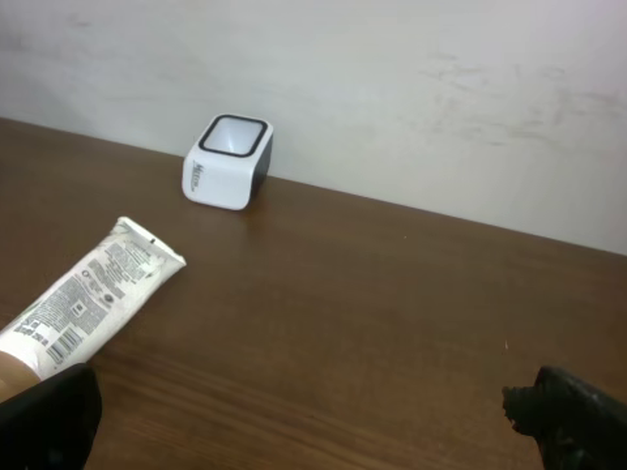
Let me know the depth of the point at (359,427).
About 28.7 cm.

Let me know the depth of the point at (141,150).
About 67.5 cm.

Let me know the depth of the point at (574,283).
About 49.3 cm.

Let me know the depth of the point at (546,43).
About 48.4 cm.

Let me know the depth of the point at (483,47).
About 50.3 cm.

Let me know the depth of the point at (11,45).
About 66.3 cm.

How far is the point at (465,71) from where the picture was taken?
About 52.0 cm.

